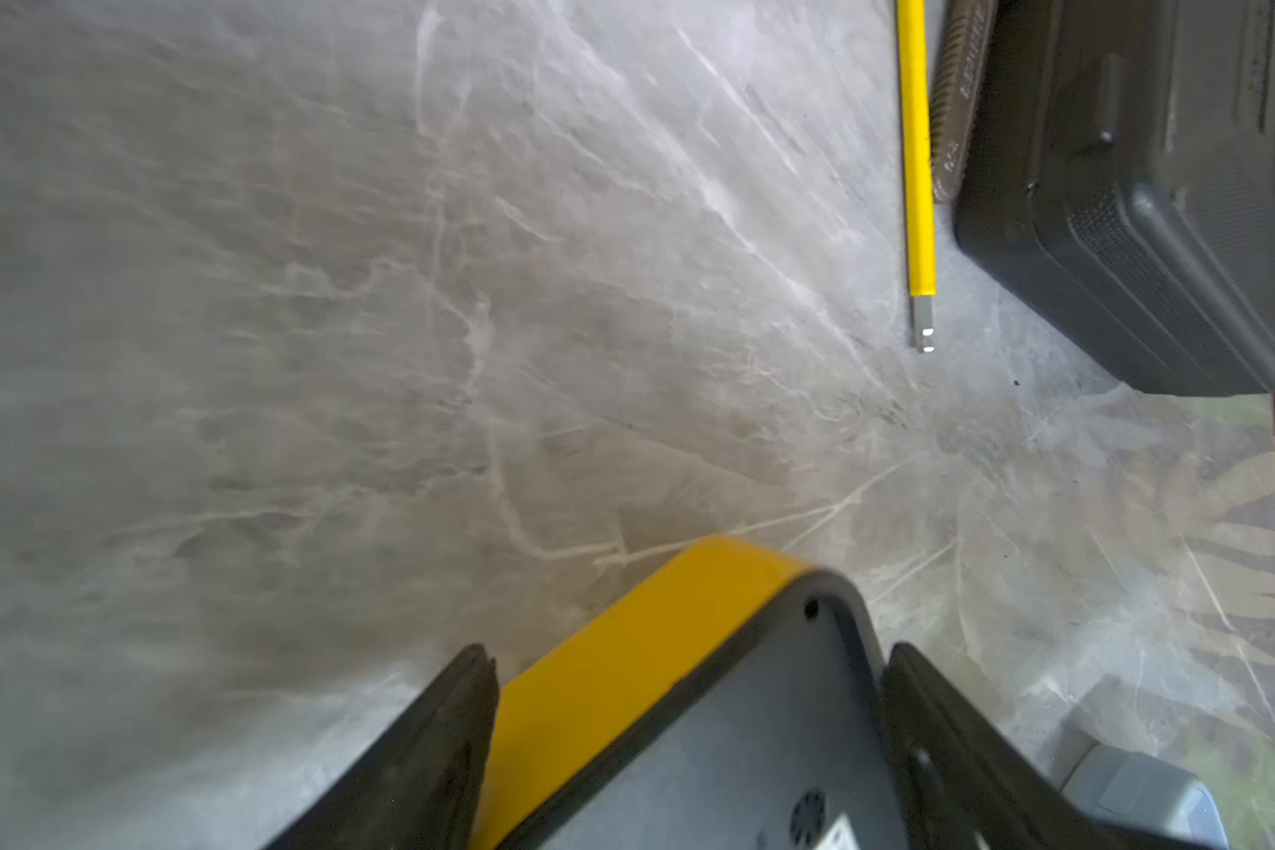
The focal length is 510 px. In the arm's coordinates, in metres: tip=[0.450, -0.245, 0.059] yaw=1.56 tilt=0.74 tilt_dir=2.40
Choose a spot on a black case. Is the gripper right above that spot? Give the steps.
Black case: at (1120, 208)
Going straight down, the gripper lands at: (679, 671)
Error right in the image ≈ 0.150 m
Error up in the image ≈ 0.108 m
Image right, in the arm's axes = (cos(yaw), sin(yaw)) = (cos(1.56), sin(1.56)) = (0.011, 1.000)
Image up, in the arm's axes = (-sin(yaw), cos(yaw)) = (-1.000, 0.011)
Move = error right × image right + error up × image up = 0.150 × (0.011, 1.000) + 0.108 × (-1.000, 0.011) = (-0.106, 0.151) m
New position = tip + move = (0.450, -0.245) + (-0.106, 0.151) = (0.344, -0.094) m
Length of the move = √((-0.106)² + 0.151²) = 0.184 m
Lined up (within 0.02 m)? 0.184 ≥ 0.02, so no
